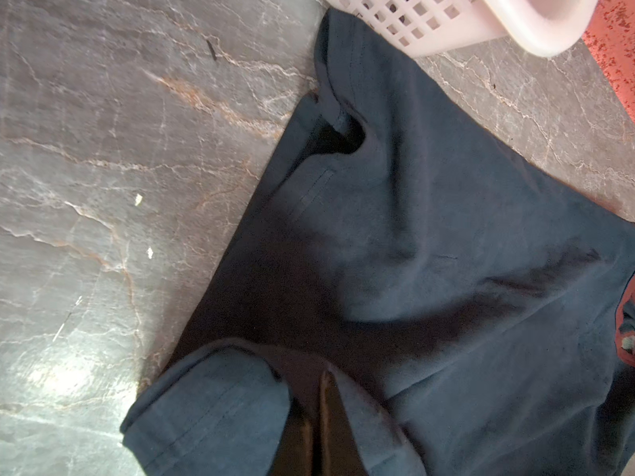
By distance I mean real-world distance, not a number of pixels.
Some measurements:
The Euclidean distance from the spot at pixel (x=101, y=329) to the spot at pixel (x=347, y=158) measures 18 centimeters.
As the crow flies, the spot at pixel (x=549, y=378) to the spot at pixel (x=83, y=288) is 44 centimeters.
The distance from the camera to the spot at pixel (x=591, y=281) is 33 centimeters.
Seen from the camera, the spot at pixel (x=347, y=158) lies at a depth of 18 centimeters.
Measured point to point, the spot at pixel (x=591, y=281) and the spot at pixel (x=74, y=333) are 50 centimeters apart.
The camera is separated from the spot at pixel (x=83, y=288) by 15 centimeters.
